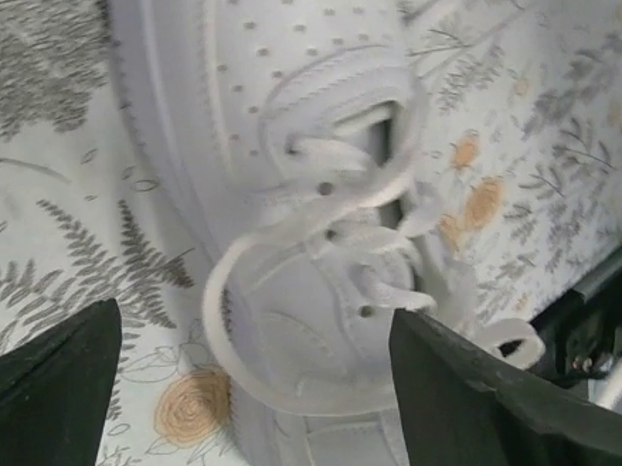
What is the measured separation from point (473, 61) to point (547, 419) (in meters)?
0.25

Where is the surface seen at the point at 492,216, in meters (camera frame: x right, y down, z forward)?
(0.102, -0.009, 0.353)

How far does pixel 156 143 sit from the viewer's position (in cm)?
19.6

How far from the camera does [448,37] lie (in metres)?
0.28

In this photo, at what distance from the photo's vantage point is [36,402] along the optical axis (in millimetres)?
92

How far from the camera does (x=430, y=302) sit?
18.2 cm

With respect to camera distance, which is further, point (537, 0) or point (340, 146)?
point (537, 0)

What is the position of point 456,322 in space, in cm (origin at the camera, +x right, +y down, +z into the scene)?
(4.4, 2.8, 19.0)

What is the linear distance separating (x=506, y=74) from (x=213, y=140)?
20.0cm

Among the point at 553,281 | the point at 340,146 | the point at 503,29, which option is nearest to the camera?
the point at 340,146

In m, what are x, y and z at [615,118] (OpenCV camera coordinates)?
(0.190, -0.072, 0.396)

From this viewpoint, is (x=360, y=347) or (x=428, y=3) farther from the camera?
(x=428, y=3)

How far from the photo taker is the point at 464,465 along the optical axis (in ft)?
0.33

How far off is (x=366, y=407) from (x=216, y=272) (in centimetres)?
6.2

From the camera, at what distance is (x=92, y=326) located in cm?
12.4

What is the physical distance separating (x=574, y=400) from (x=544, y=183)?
302 mm

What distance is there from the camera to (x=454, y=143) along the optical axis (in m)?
0.31

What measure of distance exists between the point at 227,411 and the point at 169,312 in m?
0.07

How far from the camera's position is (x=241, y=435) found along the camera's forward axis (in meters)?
0.28

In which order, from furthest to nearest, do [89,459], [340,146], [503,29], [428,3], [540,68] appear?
[540,68] → [503,29] → [428,3] → [340,146] → [89,459]

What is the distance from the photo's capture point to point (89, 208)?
209 mm
